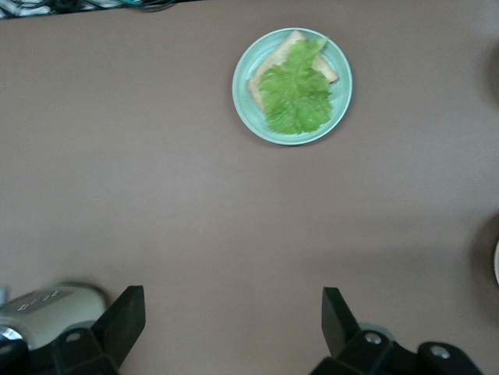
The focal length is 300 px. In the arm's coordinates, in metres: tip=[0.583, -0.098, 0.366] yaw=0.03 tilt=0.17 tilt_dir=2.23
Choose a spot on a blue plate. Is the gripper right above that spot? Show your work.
Blue plate: pixel (250, 113)
Going straight down, the gripper lands at: (267, 236)
Error right in the picture ≈ -0.024 m
Error up in the picture ≈ 0.210 m
Picture right, in the arm's axes = (cos(yaw), sin(yaw)) = (cos(0.03), sin(0.03)) = (1.000, 0.030)
Picture up, in the arm's axes = (-sin(yaw), cos(yaw)) = (-0.030, 1.000)
Move = error right × picture right + error up × picture up = -0.024 × (1.000, 0.030) + 0.210 × (-0.030, 1.000) = (-0.030, 0.209) m
Target = tip + move = (0.583, -0.098) + (-0.030, 0.209) = (0.553, 0.111) m
Distance to move = √((-0.030)² + 0.209²) = 0.211 m
Lined up (within 0.02 m)? 0.211 ≥ 0.02, so no
